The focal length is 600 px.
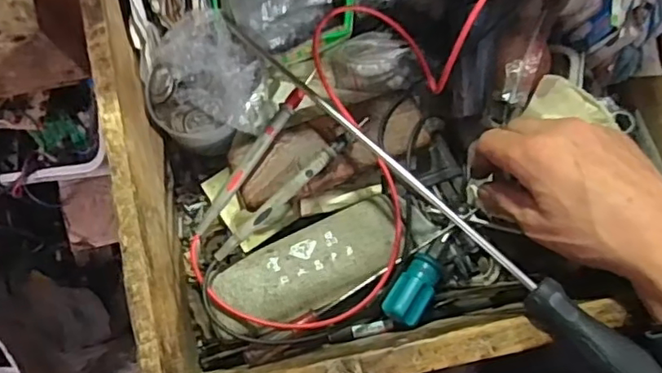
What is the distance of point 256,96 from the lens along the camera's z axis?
431mm

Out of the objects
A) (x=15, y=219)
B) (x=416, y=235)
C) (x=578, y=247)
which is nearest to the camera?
(x=578, y=247)

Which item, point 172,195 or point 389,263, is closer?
point 389,263

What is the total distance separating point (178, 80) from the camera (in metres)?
0.44

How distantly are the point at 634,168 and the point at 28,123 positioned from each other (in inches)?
29.70

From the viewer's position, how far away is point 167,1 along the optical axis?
0.44 metres

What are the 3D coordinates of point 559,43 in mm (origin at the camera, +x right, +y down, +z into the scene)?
(181, -113, 470)

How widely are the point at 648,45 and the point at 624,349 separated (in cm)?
21.9

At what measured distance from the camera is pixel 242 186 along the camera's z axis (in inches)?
16.91

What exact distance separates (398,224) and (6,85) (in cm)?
33.3

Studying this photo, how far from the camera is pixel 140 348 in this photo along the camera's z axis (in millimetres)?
365

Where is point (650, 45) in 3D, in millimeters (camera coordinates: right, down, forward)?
(224, -99, 416)

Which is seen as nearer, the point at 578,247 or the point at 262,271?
the point at 578,247

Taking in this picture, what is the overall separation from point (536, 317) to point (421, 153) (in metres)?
0.16

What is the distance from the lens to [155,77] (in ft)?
1.48

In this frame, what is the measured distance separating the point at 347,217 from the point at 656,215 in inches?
7.96

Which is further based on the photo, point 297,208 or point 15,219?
point 15,219

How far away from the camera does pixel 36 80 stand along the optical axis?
488 mm

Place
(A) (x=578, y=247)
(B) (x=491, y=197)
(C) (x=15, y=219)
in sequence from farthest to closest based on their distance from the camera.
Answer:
(C) (x=15, y=219) > (B) (x=491, y=197) > (A) (x=578, y=247)

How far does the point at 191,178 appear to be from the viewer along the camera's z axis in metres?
0.49

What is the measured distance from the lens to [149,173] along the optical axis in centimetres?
42.5

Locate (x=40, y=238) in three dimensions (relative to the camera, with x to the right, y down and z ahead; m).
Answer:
(-0.459, 0.083, 0.961)

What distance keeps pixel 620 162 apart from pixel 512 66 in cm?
12.6
